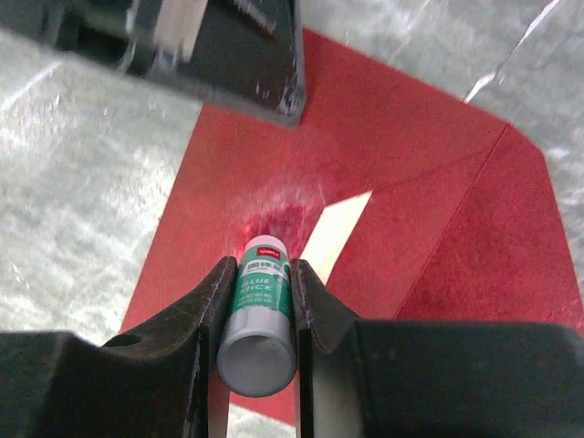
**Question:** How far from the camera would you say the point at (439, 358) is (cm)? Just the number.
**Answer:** 3.2

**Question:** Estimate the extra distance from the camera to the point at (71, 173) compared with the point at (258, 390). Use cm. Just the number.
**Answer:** 6.0

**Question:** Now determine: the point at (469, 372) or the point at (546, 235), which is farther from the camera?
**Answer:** point at (546, 235)

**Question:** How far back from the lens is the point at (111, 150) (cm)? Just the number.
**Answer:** 15.9

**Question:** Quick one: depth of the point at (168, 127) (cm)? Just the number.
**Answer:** 15.6

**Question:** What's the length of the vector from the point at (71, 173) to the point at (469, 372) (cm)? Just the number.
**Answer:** 17.1

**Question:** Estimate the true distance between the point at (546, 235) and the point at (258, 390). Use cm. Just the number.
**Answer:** 13.1

